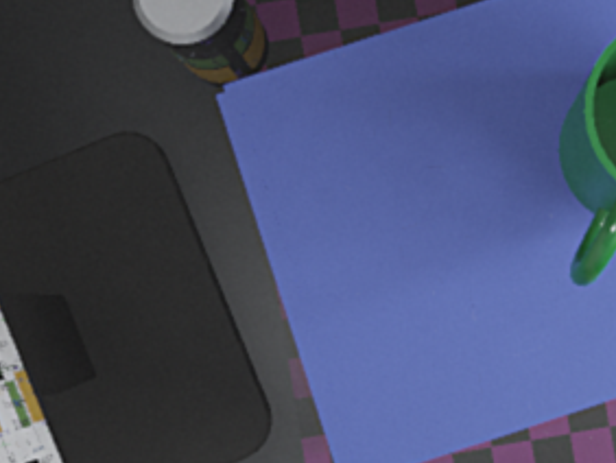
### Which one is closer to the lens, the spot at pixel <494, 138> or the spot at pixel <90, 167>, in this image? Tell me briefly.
The nearer one is the spot at pixel <494, 138>.

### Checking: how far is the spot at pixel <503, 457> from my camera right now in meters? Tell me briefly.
0.743 m.

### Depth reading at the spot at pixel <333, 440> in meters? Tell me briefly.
About 0.552 m.

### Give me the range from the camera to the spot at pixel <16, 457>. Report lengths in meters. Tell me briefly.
The depth is 0.566 m.

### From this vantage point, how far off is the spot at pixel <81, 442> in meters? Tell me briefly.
0.765 m from the camera.

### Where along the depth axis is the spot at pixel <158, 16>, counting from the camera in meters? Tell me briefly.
Around 0.649 m.

